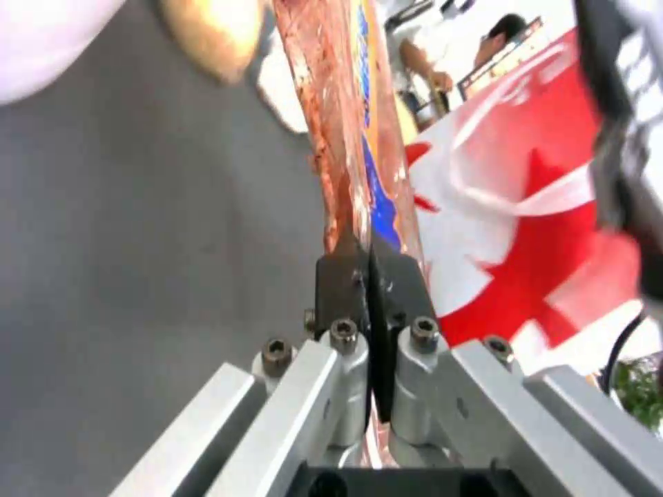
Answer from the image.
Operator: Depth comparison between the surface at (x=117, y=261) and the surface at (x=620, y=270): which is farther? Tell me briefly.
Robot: the surface at (x=620, y=270)
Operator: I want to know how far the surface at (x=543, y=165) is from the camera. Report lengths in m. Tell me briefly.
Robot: Looks like 0.314 metres.
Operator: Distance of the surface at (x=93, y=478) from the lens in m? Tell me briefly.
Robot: About 0.119 metres.
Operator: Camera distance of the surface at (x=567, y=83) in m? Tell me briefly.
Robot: Somewhere near 0.309 metres.
